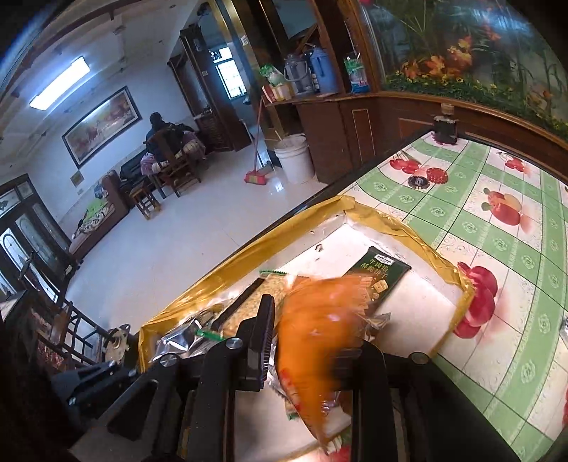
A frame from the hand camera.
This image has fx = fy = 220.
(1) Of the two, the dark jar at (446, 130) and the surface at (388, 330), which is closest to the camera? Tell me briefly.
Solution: The surface at (388, 330) is nearer.
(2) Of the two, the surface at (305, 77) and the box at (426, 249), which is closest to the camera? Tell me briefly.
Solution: The box at (426, 249) is nearer.
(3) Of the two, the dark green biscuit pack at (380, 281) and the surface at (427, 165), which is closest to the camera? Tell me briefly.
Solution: The dark green biscuit pack at (380, 281) is nearer.
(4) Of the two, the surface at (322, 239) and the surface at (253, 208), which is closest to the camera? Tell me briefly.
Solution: The surface at (322, 239) is nearer.
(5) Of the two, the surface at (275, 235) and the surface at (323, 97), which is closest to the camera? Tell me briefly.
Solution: The surface at (275, 235) is nearer.
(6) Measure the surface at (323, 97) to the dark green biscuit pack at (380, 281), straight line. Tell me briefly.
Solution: My estimate is 139.4 centimetres.
